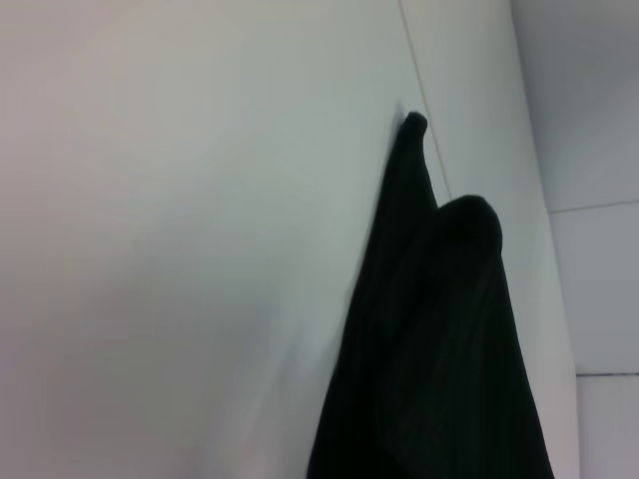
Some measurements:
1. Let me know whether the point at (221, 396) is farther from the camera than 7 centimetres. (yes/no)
Yes
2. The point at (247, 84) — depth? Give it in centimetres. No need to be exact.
17 centimetres
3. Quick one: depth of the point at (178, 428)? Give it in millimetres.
131 millimetres
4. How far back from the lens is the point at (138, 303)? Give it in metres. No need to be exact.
0.12 metres
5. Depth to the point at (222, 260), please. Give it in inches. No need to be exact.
6 inches
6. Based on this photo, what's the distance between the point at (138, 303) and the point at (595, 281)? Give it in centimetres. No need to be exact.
109 centimetres
